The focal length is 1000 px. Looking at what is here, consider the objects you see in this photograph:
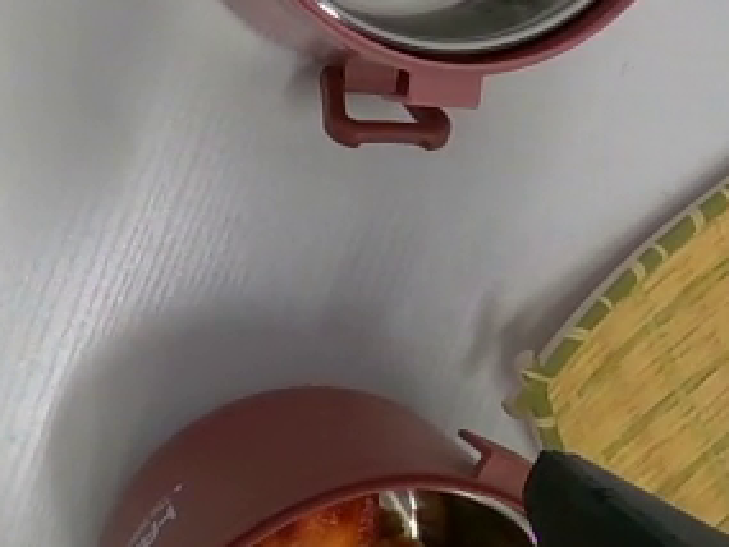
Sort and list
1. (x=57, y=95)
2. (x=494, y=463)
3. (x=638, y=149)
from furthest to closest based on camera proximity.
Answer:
(x=638, y=149) > (x=57, y=95) > (x=494, y=463)

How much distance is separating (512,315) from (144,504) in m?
0.151

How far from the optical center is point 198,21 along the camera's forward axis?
11.87 inches

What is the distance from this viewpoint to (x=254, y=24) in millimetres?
304

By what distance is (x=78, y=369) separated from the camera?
31.1 centimetres

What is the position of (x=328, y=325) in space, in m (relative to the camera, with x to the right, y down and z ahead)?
(-0.013, 0.018, 0.340)

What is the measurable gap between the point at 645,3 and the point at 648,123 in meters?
0.041

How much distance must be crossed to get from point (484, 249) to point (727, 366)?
4.63 inches

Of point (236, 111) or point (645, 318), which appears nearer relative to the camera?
point (236, 111)

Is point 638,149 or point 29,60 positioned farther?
point 638,149

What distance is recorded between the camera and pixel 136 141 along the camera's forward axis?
0.992 ft

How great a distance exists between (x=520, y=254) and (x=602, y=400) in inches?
2.54

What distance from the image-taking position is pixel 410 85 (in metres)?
0.265

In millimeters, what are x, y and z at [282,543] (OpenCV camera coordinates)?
(-26, 85, 308)

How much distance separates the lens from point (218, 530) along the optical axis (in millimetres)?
249

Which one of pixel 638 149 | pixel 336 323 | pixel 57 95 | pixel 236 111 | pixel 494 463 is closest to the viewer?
pixel 494 463

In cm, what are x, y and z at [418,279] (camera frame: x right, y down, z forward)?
(1.8, 0.3, 34.9)

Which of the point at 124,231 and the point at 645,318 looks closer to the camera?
the point at 124,231

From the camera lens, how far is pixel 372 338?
0.347 meters

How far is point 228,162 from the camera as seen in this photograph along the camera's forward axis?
314 mm

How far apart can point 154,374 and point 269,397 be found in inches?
1.55

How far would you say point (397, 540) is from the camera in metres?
0.345

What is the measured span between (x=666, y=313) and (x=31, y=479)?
0.235 metres
